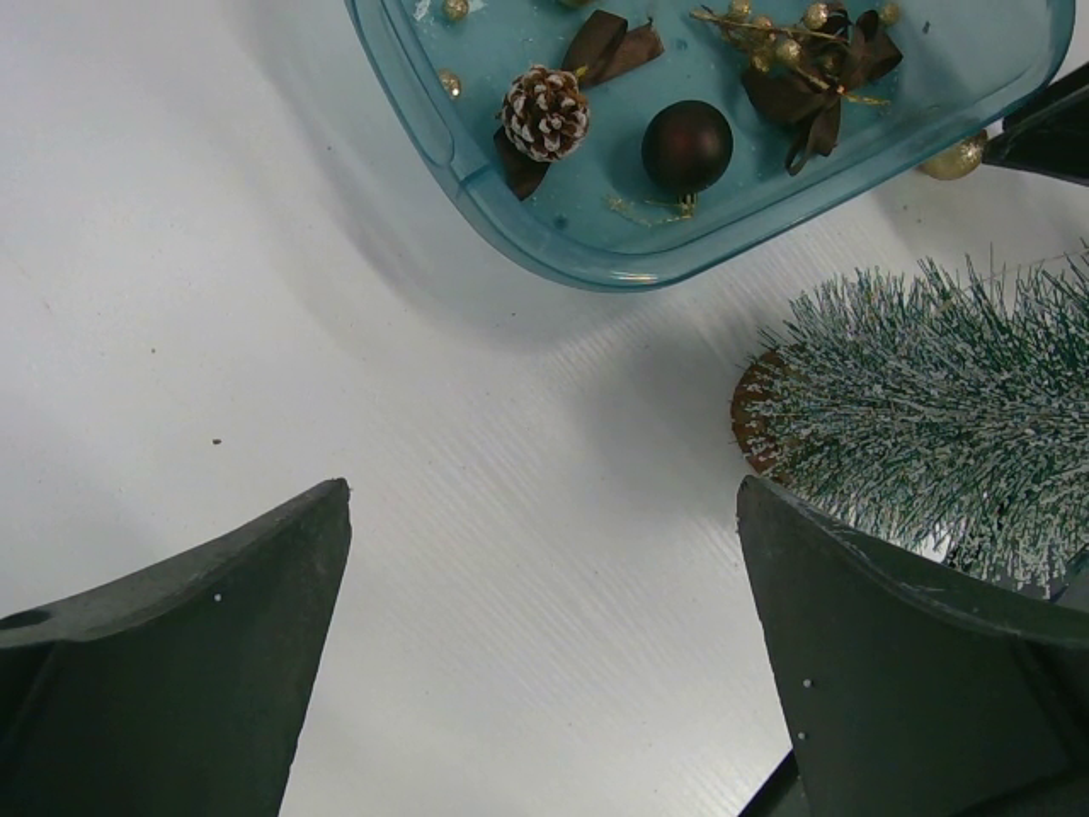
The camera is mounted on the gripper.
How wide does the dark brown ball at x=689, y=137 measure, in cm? 4.7 cm
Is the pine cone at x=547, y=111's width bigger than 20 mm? yes
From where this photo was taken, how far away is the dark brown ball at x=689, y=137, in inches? 13.3 in
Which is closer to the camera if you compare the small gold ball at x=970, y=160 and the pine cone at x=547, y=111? the pine cone
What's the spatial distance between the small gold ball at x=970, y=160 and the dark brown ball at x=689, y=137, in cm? 19.9 cm
